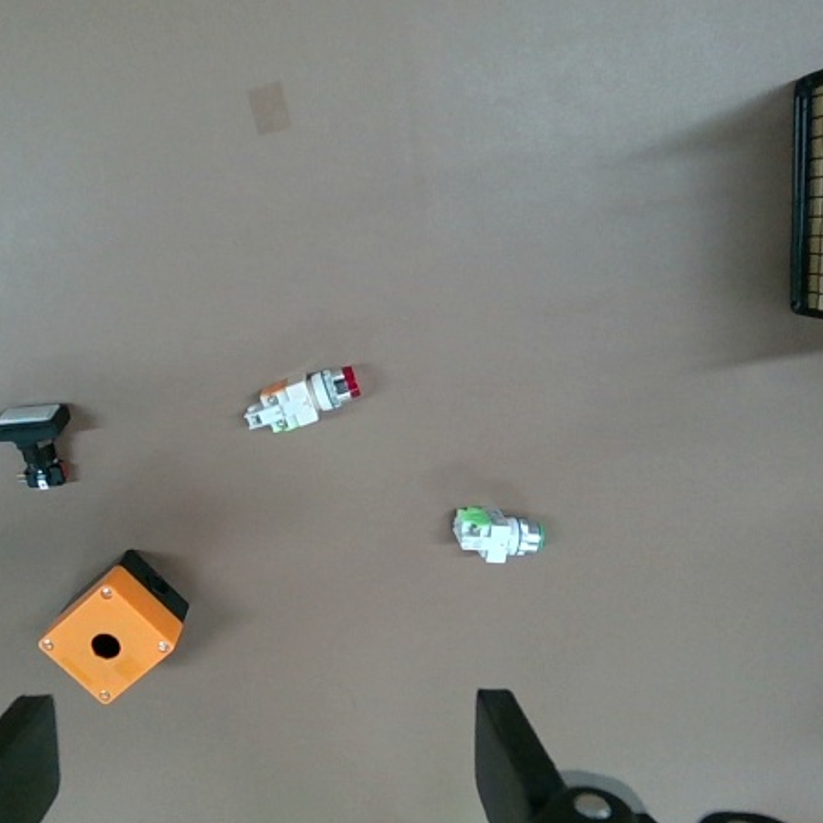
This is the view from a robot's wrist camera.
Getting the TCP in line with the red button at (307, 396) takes 0.004 m right and 0.063 m up.
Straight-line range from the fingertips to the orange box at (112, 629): 0.392 m.
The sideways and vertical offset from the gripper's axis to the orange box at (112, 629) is 0.140 m left and 0.108 m down.
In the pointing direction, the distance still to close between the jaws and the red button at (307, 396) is 0.343 m.
